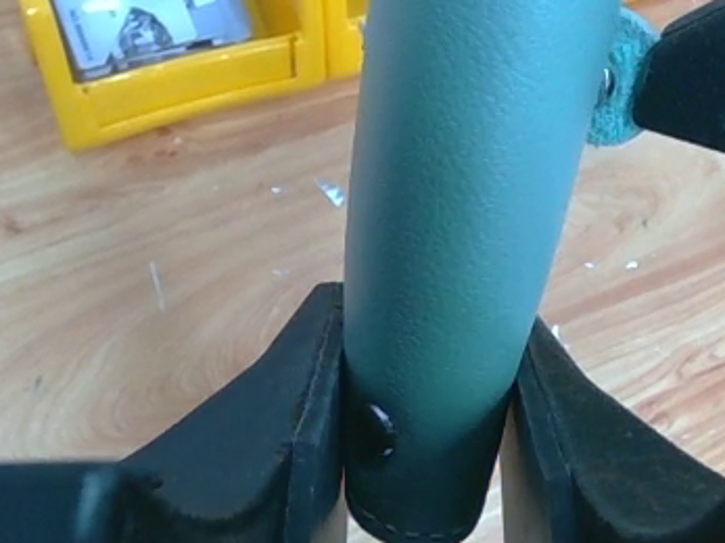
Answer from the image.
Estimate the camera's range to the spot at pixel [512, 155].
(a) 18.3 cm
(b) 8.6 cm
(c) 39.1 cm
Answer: b
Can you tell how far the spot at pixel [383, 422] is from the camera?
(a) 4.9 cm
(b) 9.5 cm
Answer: b
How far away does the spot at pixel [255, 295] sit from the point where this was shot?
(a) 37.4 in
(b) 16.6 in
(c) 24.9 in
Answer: b
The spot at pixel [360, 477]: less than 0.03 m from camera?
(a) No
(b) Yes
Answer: a
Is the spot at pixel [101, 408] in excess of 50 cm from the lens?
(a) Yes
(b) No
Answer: b
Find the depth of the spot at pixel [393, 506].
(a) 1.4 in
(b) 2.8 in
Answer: b
